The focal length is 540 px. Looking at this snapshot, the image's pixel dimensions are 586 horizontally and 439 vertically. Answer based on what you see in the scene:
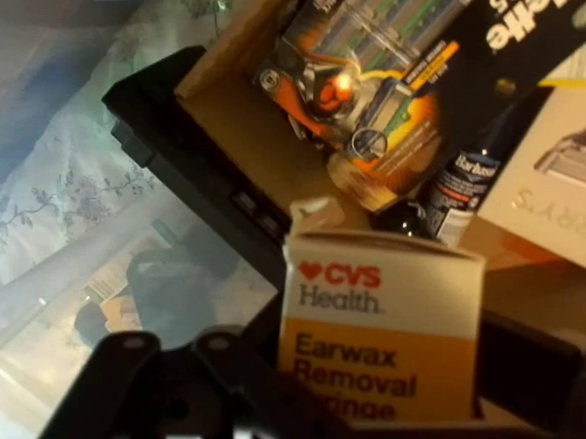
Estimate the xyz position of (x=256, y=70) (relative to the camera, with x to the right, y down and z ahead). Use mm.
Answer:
(-25, -98, 355)

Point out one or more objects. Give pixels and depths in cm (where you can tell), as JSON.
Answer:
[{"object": "Gillette pack", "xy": [428, 69], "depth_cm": 30.9}, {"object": "Barbasol can", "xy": [467, 175], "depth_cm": 34.4}, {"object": "small carton", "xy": [376, 306]}]

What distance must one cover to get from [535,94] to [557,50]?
0.03 m

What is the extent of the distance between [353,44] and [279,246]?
0.409 feet

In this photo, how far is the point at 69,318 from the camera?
0.52 meters

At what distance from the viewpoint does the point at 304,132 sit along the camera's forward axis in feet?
1.19

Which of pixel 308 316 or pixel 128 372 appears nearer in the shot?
pixel 128 372

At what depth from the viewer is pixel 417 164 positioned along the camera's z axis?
33.7 centimetres

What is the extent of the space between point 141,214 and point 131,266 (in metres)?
0.04

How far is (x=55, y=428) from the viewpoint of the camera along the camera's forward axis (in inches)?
3.51

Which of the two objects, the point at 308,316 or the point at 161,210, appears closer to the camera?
the point at 308,316

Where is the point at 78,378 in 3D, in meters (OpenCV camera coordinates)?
(-0.042, 0.031, 0.103)

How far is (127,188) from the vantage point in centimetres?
46.2

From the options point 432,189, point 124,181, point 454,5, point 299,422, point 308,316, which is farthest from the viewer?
point 124,181

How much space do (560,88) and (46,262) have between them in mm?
456

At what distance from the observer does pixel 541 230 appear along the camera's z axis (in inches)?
13.60

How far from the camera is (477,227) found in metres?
0.39

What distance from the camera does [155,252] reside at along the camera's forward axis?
1.413 ft
